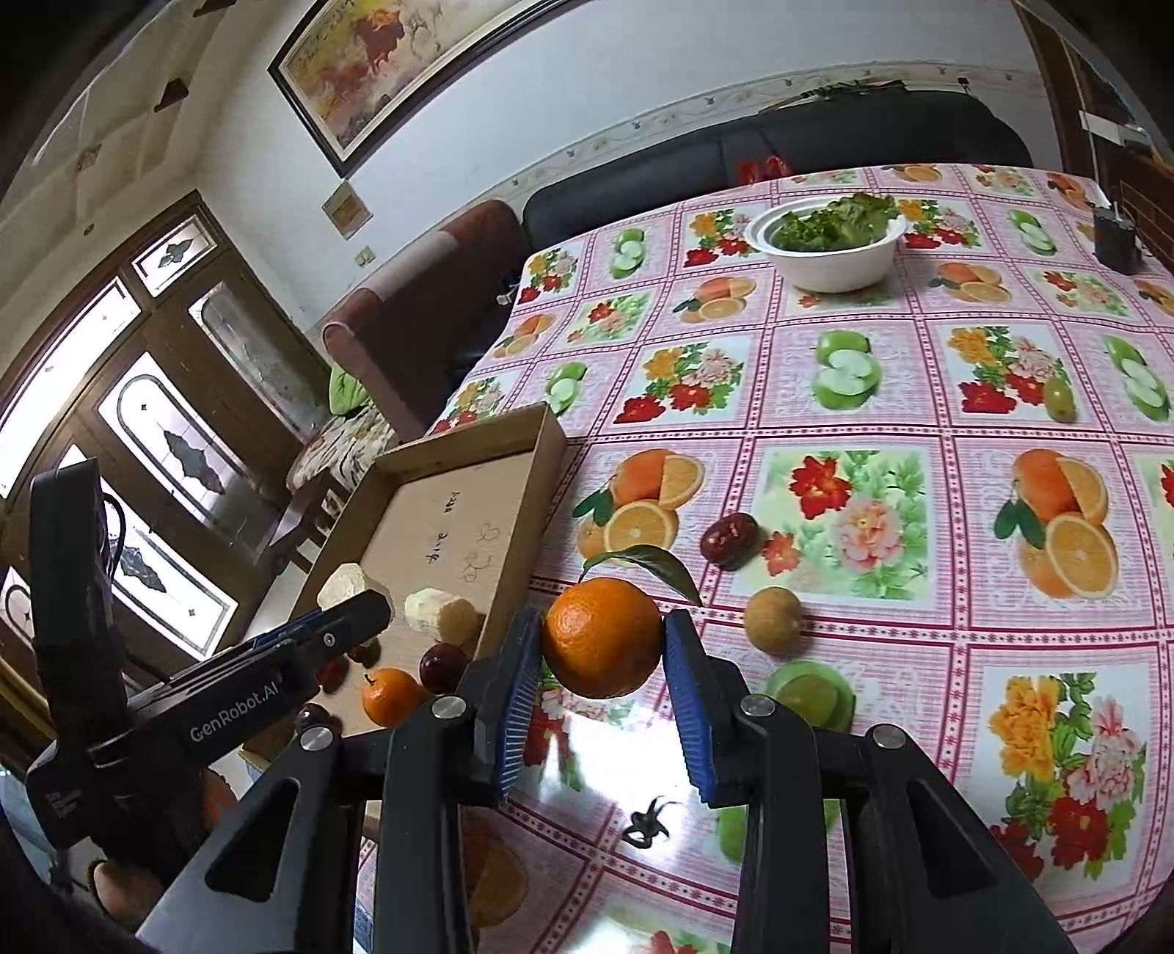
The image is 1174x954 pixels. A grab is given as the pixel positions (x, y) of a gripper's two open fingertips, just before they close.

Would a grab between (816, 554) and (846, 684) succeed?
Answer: No

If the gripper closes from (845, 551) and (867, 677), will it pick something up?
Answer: No

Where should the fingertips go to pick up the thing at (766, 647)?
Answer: [[725, 643], [828, 611]]

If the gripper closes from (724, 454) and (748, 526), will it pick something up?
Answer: No

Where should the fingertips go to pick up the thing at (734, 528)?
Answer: [[716, 505], [749, 591]]

